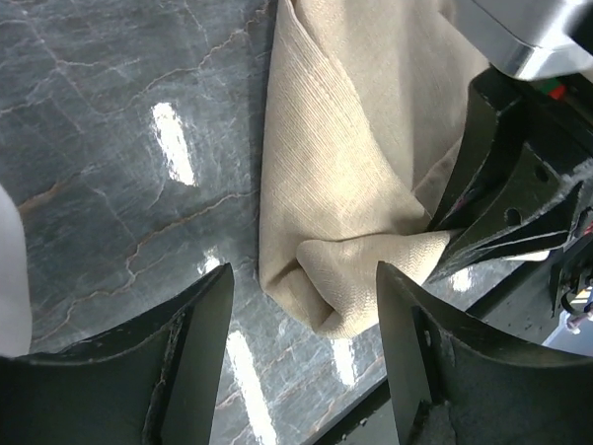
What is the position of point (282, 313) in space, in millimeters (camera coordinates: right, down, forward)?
(-7, 45, 194)

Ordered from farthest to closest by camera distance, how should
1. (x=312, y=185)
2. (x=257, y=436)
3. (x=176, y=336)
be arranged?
(x=257, y=436), (x=312, y=185), (x=176, y=336)

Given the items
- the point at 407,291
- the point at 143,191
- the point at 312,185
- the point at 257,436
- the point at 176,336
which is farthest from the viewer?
the point at 257,436

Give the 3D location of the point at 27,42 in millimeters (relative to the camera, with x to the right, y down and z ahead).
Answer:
(-77, -51, 112)

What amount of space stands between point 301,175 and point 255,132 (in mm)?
26

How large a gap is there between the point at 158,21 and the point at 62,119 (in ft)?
0.147

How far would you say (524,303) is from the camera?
37.5 centimetres

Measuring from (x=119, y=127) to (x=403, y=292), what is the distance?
10.6 centimetres

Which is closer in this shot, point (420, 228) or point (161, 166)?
point (161, 166)

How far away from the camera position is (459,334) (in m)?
0.080

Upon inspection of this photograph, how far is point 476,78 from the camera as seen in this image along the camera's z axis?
15.5 cm

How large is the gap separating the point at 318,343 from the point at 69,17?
18.1 cm

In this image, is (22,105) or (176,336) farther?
(22,105)

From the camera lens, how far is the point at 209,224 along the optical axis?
159 mm

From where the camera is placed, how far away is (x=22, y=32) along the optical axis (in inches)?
4.37

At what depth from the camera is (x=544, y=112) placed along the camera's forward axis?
137mm

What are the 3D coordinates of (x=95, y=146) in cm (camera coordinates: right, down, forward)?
(-6.6, -2.5, 12.8)

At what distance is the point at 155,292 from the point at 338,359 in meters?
0.124

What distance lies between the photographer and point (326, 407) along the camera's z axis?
234 mm

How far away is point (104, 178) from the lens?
0.132 metres

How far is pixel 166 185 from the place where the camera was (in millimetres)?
145

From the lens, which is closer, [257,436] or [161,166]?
[161,166]

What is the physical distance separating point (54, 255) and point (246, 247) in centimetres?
7.2
